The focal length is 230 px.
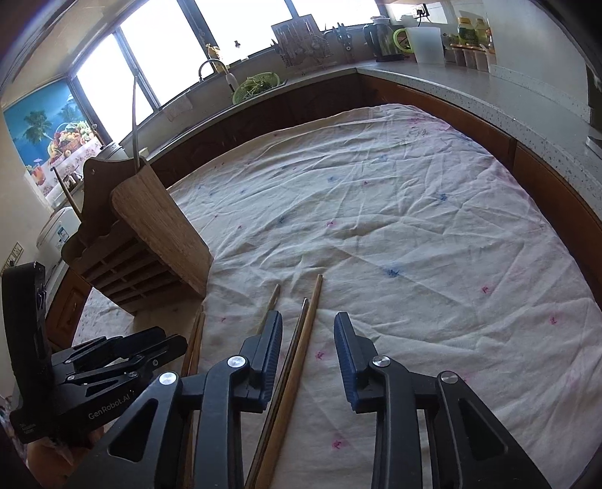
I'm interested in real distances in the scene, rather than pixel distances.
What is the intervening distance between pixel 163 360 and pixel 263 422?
87 millimetres

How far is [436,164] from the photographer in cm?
22.4

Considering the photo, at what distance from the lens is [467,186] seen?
0.187 m

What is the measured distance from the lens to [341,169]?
0.914 feet

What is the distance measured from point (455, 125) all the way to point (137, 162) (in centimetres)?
50.0

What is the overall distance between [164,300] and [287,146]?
31.2 centimetres

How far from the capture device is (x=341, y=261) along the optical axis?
18.9 cm

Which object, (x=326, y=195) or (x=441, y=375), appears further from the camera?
(x=326, y=195)

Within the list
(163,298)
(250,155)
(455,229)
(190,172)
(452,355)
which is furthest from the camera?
(190,172)

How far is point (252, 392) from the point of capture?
0.226ft

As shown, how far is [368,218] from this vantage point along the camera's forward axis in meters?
0.208

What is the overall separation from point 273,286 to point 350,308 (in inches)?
2.80

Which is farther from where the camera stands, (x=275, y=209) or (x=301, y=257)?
(x=275, y=209)

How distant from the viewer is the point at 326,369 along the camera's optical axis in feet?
0.453

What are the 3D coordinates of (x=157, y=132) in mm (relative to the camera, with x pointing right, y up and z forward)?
(-1190, 1007, 1371)

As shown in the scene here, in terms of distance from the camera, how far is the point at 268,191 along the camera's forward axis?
0.998ft

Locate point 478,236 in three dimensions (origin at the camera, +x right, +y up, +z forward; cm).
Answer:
(14.3, 1.8, 15.2)

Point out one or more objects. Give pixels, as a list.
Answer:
- grey kitchen counter (470, 90)
